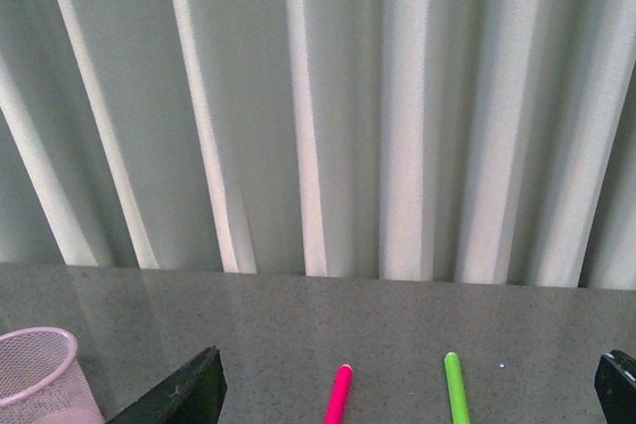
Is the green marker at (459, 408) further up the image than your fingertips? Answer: No.
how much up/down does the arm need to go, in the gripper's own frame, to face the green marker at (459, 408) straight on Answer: Down: 26.1 cm.
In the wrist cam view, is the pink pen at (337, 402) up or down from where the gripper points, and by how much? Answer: Down: 26.1 cm.
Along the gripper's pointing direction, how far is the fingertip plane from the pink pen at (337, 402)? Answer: 22.8 cm.
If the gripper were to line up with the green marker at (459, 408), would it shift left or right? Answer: Right.
